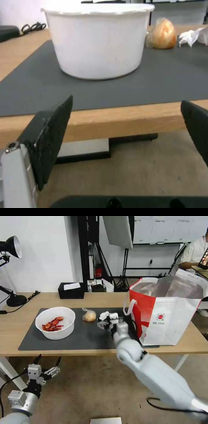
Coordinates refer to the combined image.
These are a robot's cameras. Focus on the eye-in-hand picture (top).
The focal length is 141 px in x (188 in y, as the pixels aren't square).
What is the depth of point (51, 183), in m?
1.00
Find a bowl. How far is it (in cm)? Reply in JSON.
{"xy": [98, 40], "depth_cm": 22.0}
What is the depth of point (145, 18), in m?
0.25
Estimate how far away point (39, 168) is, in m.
0.08
